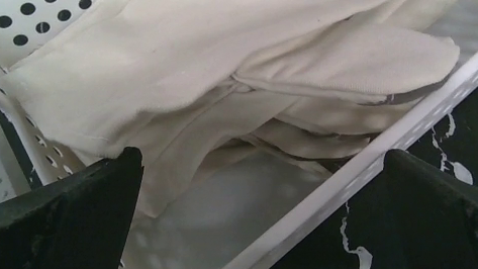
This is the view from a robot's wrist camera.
Is the target, the white slotted storage basket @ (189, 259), left or right of where the fingers are?
[A] left
[B] right
A
